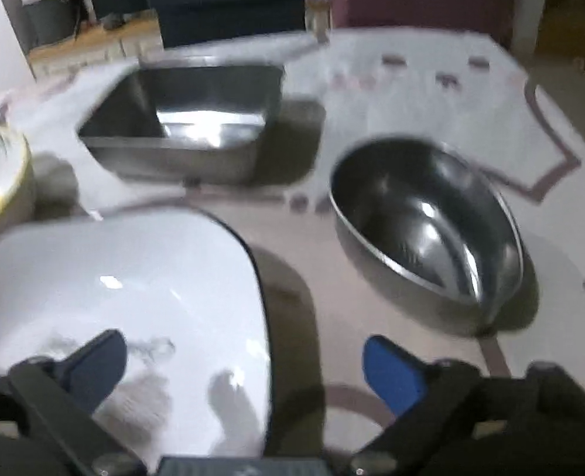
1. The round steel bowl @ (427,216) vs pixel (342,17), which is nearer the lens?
The round steel bowl @ (427,216).
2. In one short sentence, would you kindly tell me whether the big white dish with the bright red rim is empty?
The big white dish looks empty, but its rim is dark, not bright red.
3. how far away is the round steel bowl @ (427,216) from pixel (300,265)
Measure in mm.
Roughly 82 millimeters.
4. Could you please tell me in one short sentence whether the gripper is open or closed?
The gripper is open.
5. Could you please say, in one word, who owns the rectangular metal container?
Unknown
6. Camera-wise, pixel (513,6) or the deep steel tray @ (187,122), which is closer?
The deep steel tray @ (187,122).
